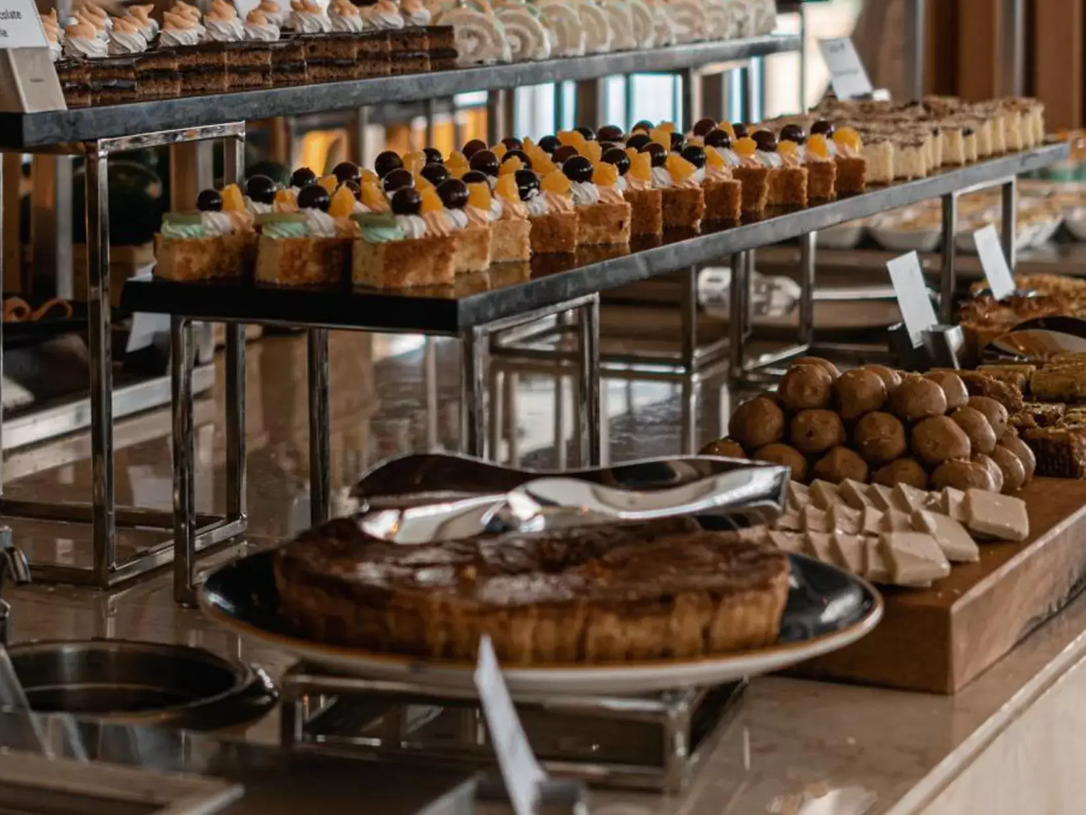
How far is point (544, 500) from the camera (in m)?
2.011
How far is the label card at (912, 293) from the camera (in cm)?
273.7
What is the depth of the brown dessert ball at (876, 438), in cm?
230.1
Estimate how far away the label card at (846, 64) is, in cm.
373.1
